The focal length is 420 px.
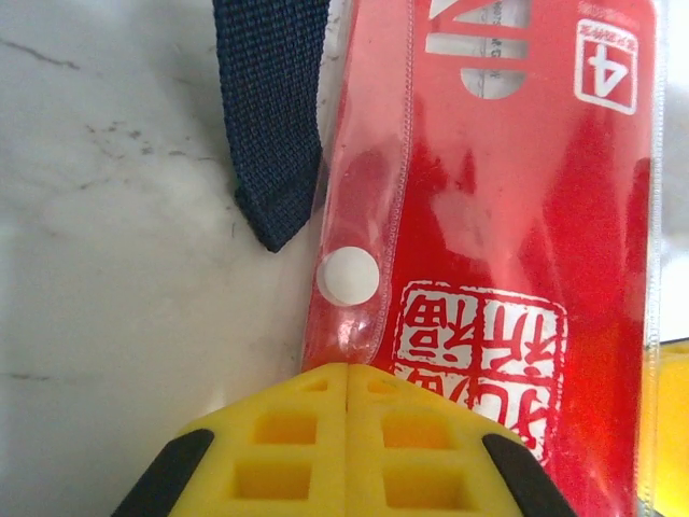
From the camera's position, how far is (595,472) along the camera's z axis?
9.5 centimetres

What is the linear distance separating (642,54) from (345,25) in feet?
0.243

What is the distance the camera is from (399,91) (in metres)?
0.099

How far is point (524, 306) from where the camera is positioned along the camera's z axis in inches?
3.73

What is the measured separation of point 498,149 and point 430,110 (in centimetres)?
1.9

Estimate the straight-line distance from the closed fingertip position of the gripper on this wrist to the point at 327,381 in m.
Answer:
0.015

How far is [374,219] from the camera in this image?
0.312 ft

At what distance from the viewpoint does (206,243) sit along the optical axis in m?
0.078

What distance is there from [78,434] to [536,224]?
98mm

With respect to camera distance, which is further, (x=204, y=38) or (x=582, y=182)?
(x=582, y=182)

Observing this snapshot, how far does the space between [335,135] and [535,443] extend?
8.3 cm

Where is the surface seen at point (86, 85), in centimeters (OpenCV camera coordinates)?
(-3.8, -2.5, 6.2)

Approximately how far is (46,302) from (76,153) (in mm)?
22

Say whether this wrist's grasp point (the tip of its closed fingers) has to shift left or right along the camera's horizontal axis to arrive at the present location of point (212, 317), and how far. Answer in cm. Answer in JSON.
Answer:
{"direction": "left", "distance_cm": 2.6}

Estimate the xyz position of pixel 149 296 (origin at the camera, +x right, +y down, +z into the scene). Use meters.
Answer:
(-0.033, 0.007, 0.070)

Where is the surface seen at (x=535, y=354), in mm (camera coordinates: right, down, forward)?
(43, 22, 94)

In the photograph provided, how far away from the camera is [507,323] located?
0.309 ft

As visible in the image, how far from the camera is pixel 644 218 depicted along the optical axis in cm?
10.0

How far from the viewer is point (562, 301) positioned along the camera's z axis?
9.6cm

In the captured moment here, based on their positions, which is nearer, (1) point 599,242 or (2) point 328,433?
(2) point 328,433

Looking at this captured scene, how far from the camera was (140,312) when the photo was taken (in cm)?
6.9

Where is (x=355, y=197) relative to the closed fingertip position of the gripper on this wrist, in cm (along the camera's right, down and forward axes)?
(0.2, -4.3, 0.0)

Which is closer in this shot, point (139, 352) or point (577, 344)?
point (139, 352)
